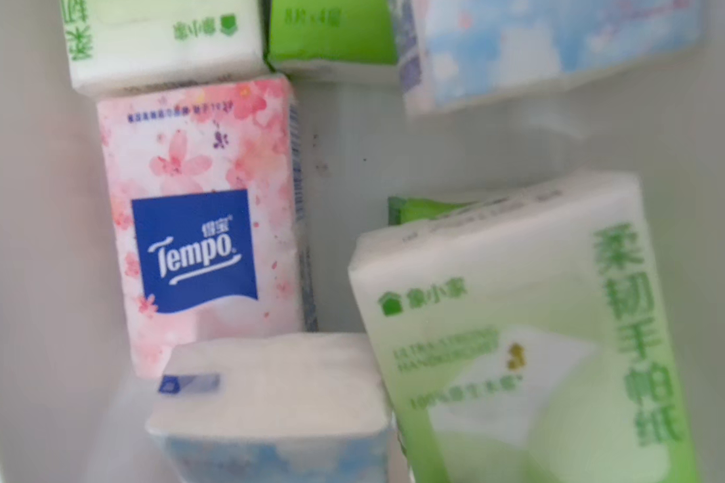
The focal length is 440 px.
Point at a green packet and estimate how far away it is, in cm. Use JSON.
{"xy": [508, 297], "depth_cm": 8.2}
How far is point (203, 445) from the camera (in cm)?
9.4
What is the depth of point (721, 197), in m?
0.084
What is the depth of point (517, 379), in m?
0.084
